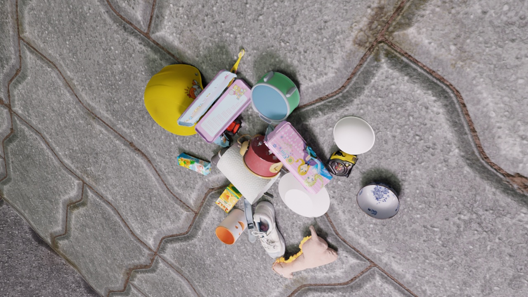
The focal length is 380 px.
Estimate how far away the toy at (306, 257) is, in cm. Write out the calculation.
Opposite edges: (323, 238), (285, 277)
Physical size ≈ 18.4 cm
Size in the image = √((323 − 285)² + (277 − 238)²) = 54 px
Depth = focal length × physical size ÷ size in the image = 380 × 18.4 ÷ 54 = 129.5 cm
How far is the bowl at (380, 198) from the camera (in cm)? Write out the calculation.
Opposite edges: (356, 201), (399, 201)
Physical size ≈ 11.5 cm
Size in the image = 399 − 356 = 43 px
Depth = focal length × physical size ÷ size in the image = 380 × 11.5 ÷ 43 = 101.6 cm
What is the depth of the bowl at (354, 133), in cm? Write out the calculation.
Opposite edges: (333, 135), (375, 135)
Physical size ≈ 10.8 cm
Size in the image = 375 − 333 = 42 px
Depth = focal length × physical size ÷ size in the image = 380 × 10.8 ÷ 42 = 97.7 cm
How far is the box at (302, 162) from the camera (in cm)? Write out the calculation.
Opposite edges: (273, 129), (324, 186)
Physical size ≈ 21.2 cm
Size in the image = √((324 − 273)² + (186 − 129)²) = 76 px
Depth = focal length × physical size ÷ size in the image = 380 × 21.2 ÷ 76 = 106.0 cm
